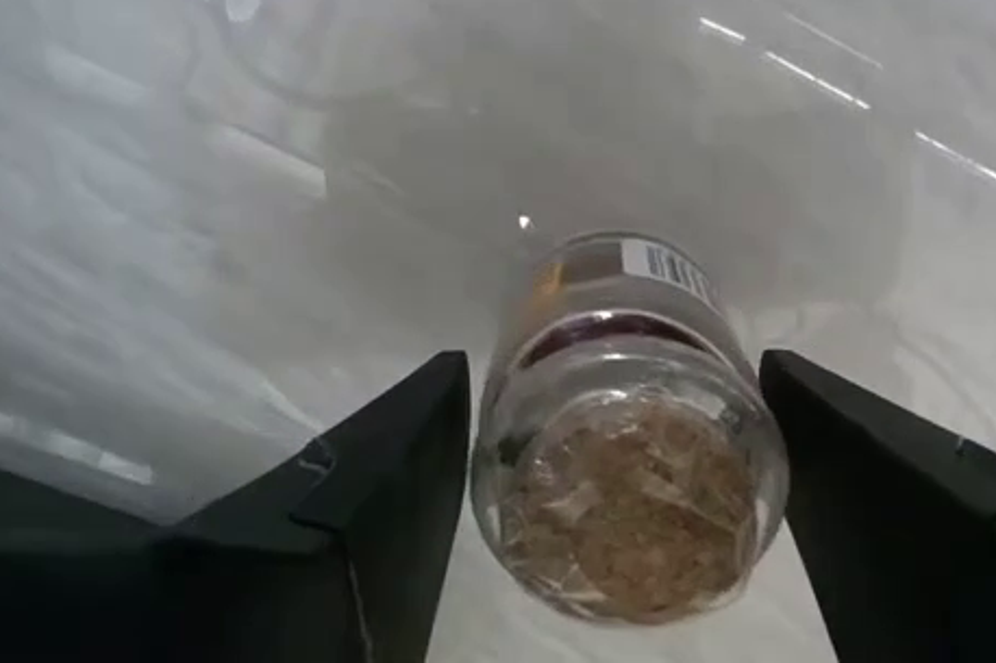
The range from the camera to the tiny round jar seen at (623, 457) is 8 cm.
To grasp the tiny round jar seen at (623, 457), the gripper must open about 4 cm.
